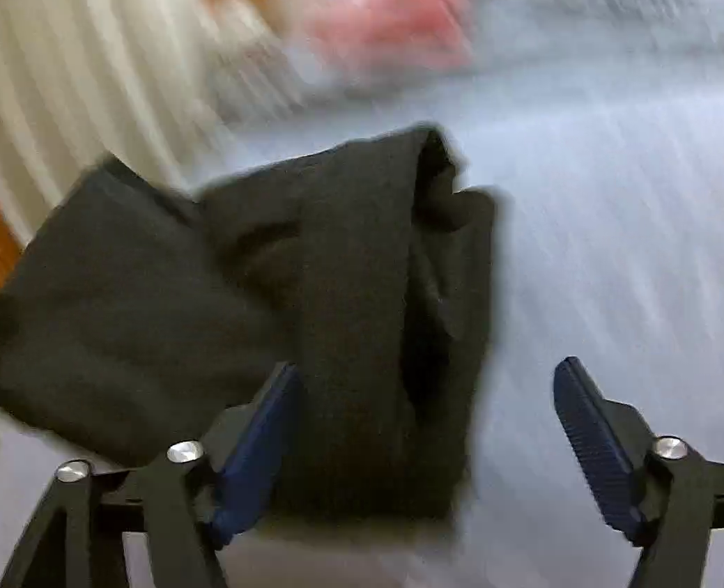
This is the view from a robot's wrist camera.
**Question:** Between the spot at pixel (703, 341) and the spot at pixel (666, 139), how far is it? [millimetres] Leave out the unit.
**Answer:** 369

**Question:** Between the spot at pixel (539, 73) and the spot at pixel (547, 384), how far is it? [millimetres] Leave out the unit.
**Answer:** 747

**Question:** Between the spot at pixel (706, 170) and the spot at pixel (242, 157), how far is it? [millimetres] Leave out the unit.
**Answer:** 921

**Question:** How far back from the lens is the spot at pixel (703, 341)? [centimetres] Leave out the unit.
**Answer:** 24.7

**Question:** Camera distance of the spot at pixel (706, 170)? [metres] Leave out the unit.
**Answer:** 0.381

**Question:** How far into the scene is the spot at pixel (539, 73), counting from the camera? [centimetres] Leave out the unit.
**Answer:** 75.8

